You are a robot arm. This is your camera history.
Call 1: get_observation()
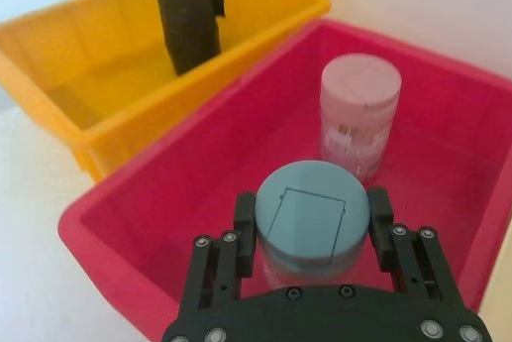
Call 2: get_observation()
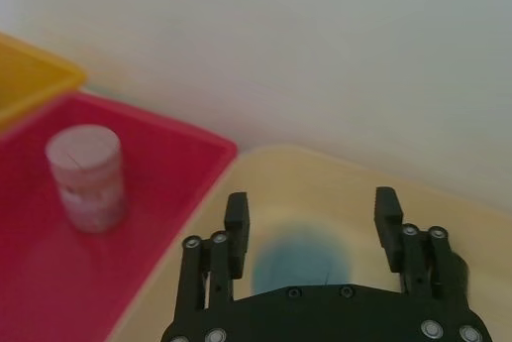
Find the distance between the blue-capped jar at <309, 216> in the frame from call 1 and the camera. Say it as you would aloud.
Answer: seventeen centimetres
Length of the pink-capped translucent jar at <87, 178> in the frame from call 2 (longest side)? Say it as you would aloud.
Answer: nine centimetres
